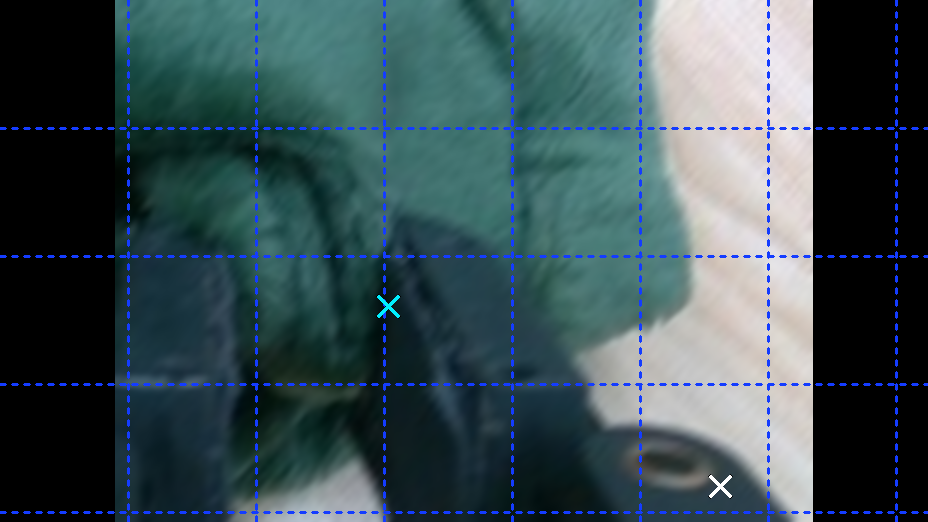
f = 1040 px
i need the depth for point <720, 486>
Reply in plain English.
Its depth is about 7.3 cm.
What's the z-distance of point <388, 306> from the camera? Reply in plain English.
It's roughly 9.3 cm from the lens.
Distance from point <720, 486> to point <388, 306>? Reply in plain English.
~3.2 cm
